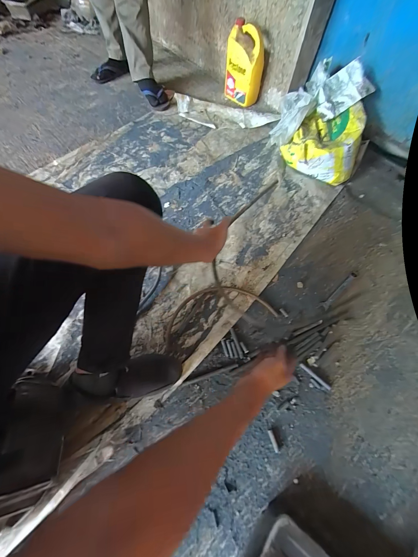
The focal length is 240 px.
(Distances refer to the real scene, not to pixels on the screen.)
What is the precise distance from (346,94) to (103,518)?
134.0 centimetres

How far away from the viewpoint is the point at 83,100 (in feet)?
4.193

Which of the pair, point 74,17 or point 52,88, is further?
point 74,17

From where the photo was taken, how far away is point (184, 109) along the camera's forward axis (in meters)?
1.197

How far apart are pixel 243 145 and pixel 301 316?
2.722 ft

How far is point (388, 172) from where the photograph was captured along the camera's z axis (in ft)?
3.462

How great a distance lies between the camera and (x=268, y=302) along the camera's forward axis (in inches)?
29.57

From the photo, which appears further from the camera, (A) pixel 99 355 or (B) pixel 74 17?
(B) pixel 74 17

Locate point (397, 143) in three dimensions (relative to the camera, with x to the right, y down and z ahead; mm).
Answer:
(817, -585, 1034)

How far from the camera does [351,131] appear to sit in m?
0.964

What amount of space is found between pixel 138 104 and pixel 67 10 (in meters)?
1.541

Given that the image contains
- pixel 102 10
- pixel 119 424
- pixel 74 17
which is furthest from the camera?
pixel 74 17

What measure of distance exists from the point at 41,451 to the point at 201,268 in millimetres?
589

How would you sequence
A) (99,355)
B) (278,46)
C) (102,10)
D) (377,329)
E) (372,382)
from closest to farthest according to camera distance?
1. (99,355)
2. (372,382)
3. (377,329)
4. (278,46)
5. (102,10)

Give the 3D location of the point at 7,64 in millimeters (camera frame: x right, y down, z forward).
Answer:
(-1263, -1341, 1498)

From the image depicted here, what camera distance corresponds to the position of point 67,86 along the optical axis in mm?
1340

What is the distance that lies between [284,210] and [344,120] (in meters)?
0.452

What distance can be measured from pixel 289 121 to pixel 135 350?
1.090m

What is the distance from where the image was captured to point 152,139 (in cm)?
110.6

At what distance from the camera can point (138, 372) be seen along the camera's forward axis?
0.597 m

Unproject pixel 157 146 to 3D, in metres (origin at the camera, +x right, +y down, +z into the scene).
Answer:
(-0.230, -0.592, 1.069)

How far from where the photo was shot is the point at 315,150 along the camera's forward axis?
0.961 m

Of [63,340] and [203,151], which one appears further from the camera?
[203,151]
